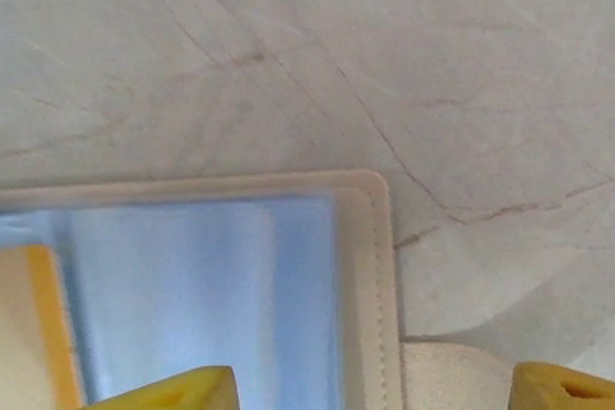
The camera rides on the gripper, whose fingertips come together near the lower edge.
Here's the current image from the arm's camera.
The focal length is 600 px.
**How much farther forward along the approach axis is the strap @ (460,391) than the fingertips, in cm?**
3.6 cm in the pointing direction.

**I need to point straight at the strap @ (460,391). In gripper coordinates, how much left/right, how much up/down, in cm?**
Move 2.2 cm right and 3.5 cm down.

